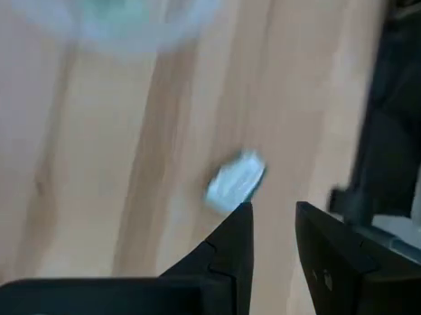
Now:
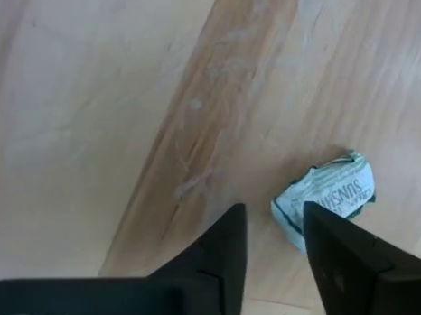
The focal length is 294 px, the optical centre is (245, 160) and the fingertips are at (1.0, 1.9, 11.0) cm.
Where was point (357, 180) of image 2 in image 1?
[250, 167]
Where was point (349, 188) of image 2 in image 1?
[245, 171]
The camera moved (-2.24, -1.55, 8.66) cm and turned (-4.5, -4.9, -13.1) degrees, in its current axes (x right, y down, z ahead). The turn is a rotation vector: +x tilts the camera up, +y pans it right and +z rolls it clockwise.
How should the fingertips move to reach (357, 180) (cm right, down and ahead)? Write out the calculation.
Match in image 1: (250, 167)
Lens distortion: small
With the camera's turn undone = (250, 167) rotated by (4.5, 4.9, 13.1) degrees = (276, 148)
Parallax in x = 276 - 357 = -81 px
Pixels from centre = 276 - 245 = 31 px
Depth = (focal length * move right - pixels from centre * move ahead) / parallax = (294 * (-2.24) - 31 * 8.66) / (-81) = (-658.56 - 268.46) / (-81) = -927.02 / (-81) = 11.4 cm
Right of the camera = (x - centre x) * depth / focal length = (357 - 245) * 11.4 / 294 = 4.3 cm
Down from the camera = (y - centre y) * depth / focal length = (180 - 160) * 11.4 / 294 = 0.8 cm
From the fingertips = (right, down, depth) - fingertips = (4.3, 0.8, 11.4) - (1.0, 1.9, 11.0) = (3.3, -1.1, 0.4) cm
If I closed now, would that point be between the fingertips? maybe
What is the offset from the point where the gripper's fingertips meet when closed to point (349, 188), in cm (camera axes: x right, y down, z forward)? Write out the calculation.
Match in image 1: (245, 171)
Lens distortion: small
With the camera's turn undone = (245, 171) rotated by (4.5, 4.9, 13.1) degrees = (270, 151)
Parallax in x = 270 - 349 = -79 px
Pixels from centre = 270 - 245 = 25 px
Depth = (focal length * move right - pixels from centre * move ahead) / parallax = (294 * (-2.24) - 25 * 8.66) / (-79) = (-658.56 - 216.5) / (-79) = -875.06 / (-79) = 11.1 cm
Right of the camera = (x - centre x) * depth / focal length = (349 - 245) * 11.1 / 294 = 3.9 cm
Down from the camera = (y - centre y) * depth / focal length = (188 - 160) * 11.1 / 294 = 1.1 cm
From the fingertips = (right, down, depth) - fingertips = (3.9, 1.1, 11.1) - (1.0, 1.9, 11.0) = (2.9, -0.8, 0.1) cm
If I closed now, would that point be between the fingertips? maybe
